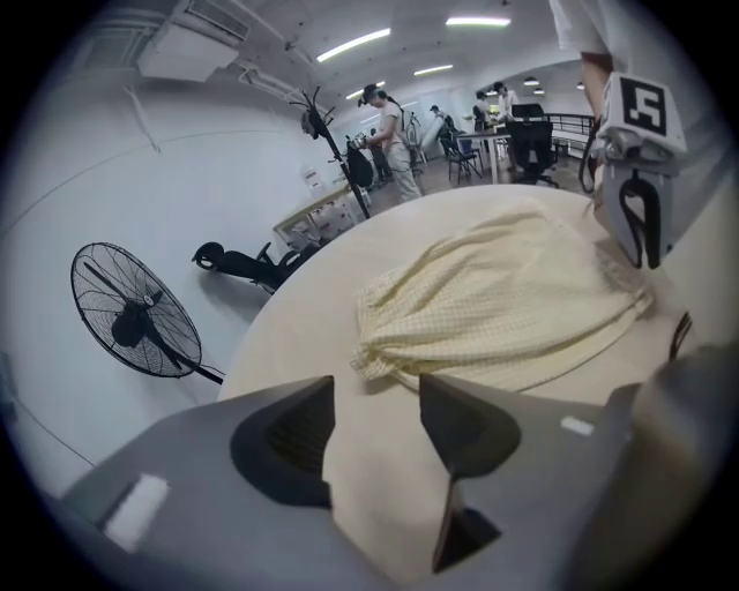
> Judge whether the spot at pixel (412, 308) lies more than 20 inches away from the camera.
No
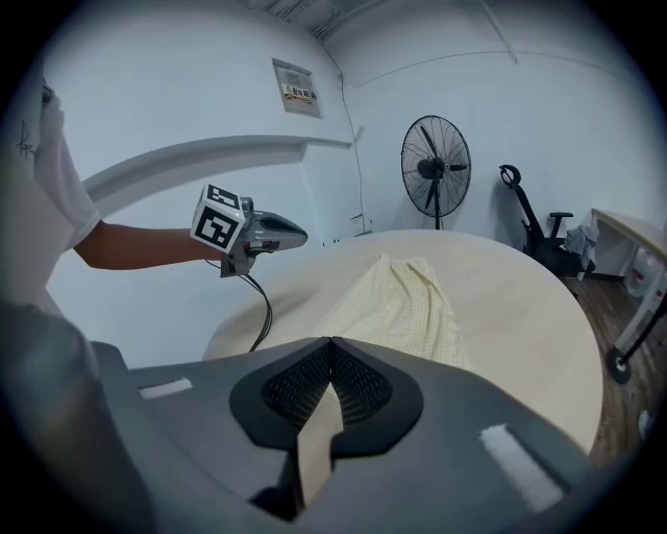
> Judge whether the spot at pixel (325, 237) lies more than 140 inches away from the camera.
No
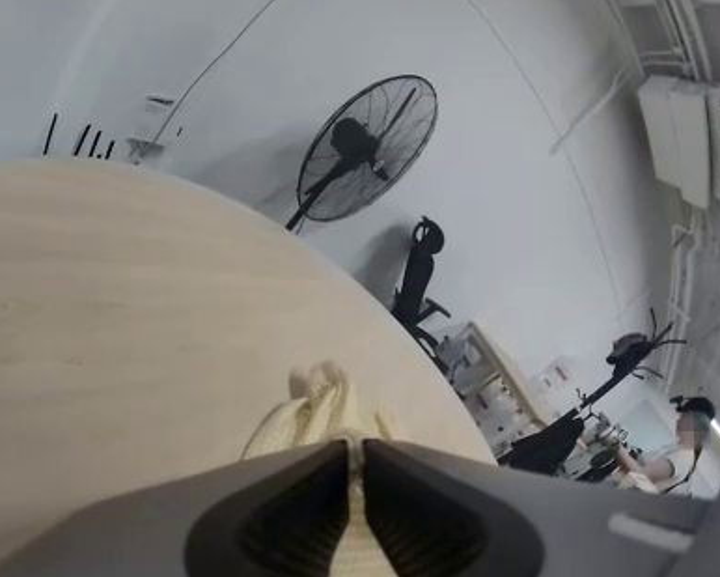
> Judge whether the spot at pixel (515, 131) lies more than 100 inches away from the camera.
No
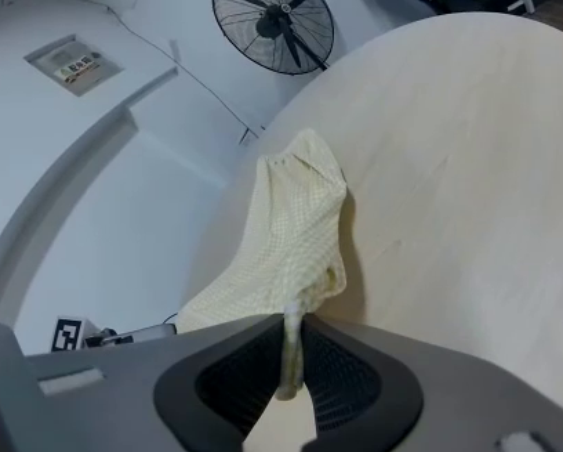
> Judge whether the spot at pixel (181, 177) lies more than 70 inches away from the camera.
No
